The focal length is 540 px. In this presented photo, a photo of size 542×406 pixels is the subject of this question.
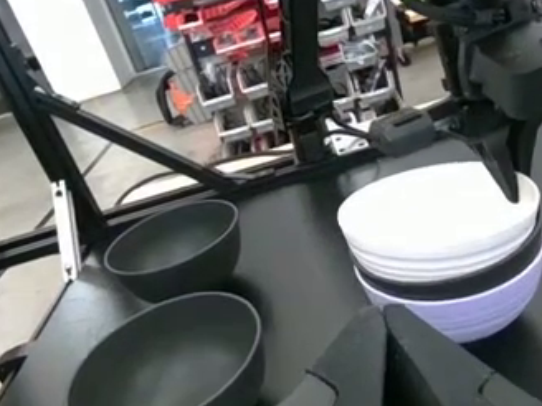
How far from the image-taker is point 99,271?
29.14 inches

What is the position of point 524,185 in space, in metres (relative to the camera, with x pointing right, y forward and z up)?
(0.194, 0.393, 0.013)

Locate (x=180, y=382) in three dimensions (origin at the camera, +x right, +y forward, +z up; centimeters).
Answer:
(-7.3, 44.1, -14.7)

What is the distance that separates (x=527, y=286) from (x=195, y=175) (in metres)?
0.549

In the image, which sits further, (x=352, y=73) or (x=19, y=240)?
(x=352, y=73)

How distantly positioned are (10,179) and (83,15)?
1872 millimetres

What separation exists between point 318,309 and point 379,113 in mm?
2043

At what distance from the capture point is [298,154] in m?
0.810

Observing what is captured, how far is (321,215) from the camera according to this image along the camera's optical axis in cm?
68.7

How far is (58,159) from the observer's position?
2.602 feet

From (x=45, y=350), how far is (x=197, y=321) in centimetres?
23.9

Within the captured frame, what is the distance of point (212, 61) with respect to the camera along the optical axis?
2515 millimetres

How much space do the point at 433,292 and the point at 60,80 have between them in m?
5.598

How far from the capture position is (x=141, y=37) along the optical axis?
541.3 cm

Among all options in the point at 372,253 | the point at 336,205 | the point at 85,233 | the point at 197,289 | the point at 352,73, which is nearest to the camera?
the point at 372,253

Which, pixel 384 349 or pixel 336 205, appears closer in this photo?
pixel 384 349

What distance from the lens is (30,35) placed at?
525.4 centimetres

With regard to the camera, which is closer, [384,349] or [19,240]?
[384,349]

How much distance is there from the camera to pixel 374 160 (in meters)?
0.786

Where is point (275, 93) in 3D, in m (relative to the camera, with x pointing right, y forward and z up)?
(0.008, 0.762, 0.151)

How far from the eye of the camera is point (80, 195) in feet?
2.695

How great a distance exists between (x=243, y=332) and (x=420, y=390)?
0.365 m

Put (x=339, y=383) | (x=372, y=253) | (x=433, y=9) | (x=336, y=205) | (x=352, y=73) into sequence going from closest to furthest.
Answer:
(x=339, y=383), (x=433, y=9), (x=372, y=253), (x=336, y=205), (x=352, y=73)
